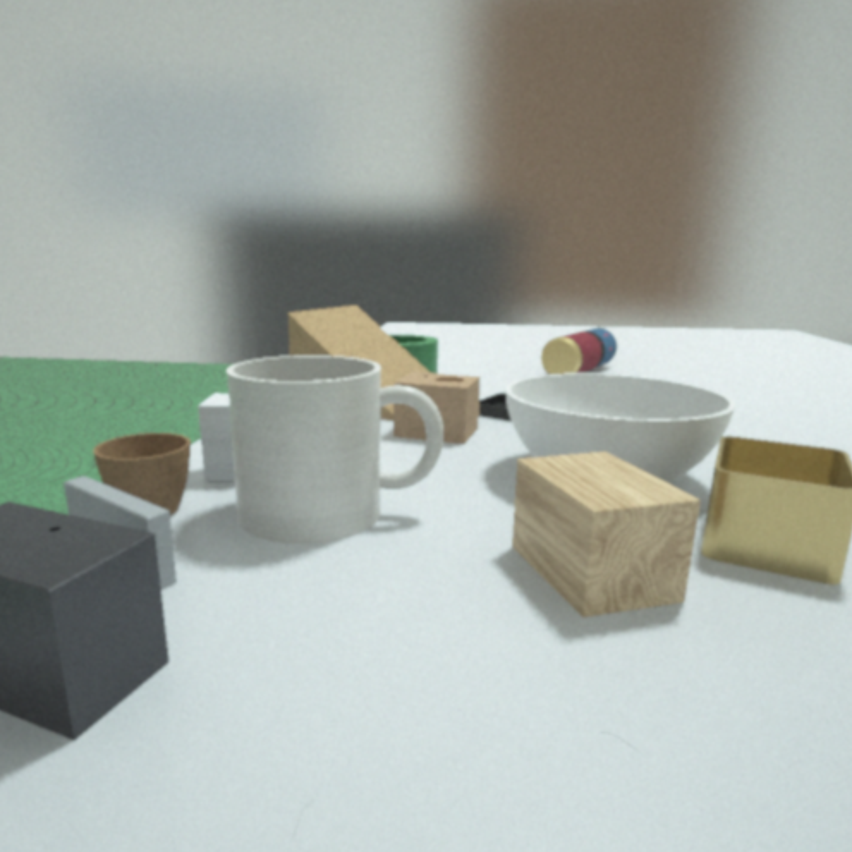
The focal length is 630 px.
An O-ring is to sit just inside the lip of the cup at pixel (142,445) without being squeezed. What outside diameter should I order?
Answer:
5.1 cm
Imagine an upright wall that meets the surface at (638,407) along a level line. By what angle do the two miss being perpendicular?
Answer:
67°
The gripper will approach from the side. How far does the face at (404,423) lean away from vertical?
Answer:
0°
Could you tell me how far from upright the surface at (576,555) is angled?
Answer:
0°
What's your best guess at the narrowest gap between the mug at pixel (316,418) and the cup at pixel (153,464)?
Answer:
2.8 cm
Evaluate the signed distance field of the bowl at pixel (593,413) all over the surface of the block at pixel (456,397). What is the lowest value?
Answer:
4.7 cm
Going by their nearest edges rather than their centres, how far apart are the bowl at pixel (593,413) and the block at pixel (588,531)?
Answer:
3.6 cm
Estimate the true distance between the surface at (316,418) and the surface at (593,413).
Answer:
26.5 cm
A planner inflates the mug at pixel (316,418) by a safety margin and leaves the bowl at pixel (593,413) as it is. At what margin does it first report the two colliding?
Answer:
6.8 cm
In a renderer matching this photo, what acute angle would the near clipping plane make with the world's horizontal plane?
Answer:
75°
